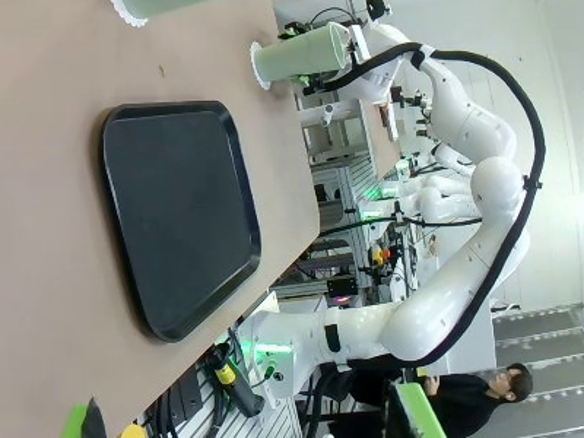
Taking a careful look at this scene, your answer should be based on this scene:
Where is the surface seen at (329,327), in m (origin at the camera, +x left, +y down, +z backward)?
(-0.078, 0.222, -1.065)

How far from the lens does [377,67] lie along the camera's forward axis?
3.524 feet

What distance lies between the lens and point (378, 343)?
1.037 meters

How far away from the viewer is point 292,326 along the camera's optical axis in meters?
1.085

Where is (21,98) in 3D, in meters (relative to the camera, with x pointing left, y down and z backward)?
(0.231, -0.104, -0.404)

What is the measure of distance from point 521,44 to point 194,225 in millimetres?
5083

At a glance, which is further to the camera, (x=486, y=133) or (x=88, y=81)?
(x=486, y=133)

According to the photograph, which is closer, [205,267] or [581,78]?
[205,267]

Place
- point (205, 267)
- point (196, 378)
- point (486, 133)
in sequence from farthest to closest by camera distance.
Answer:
1. point (486, 133)
2. point (196, 378)
3. point (205, 267)

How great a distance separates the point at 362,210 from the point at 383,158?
0.966 feet

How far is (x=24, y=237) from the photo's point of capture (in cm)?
39.0

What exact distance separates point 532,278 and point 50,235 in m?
5.798

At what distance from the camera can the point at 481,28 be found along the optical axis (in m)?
4.855

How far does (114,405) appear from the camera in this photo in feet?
1.507

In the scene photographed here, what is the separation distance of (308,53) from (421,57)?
26.5 centimetres

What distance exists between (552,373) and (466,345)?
2772 mm

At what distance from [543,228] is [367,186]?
3.234 m

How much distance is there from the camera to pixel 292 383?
1105mm

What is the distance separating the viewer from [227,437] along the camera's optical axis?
0.951m

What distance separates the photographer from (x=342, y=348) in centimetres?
105.8

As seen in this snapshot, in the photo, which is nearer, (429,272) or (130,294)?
(130,294)

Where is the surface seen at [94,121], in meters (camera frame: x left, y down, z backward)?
(0.197, -0.098, -0.498)

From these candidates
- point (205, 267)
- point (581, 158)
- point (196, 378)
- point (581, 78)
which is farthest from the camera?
point (581, 158)
